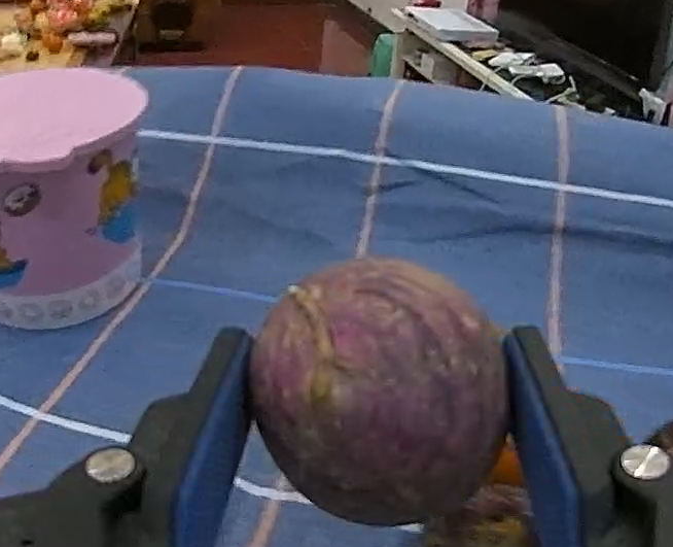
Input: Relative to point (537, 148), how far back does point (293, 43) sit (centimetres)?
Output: 308 cm farther.
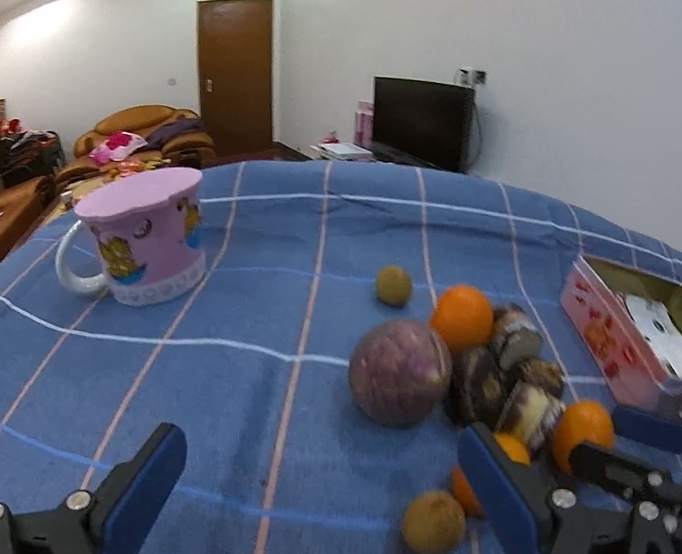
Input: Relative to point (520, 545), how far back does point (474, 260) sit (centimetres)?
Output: 24 cm farther.
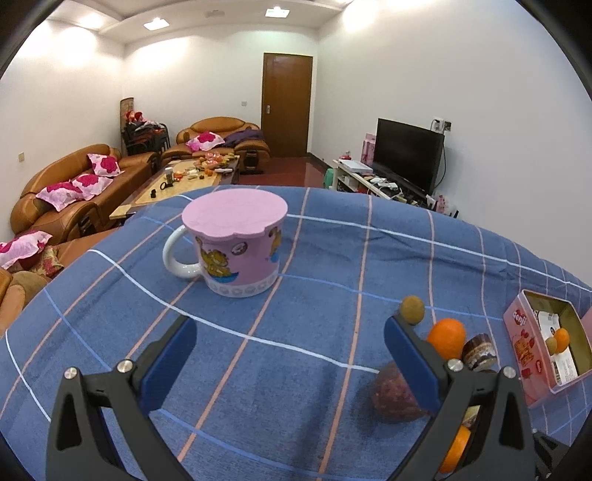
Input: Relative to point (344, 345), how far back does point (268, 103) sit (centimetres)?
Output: 323 cm farther.
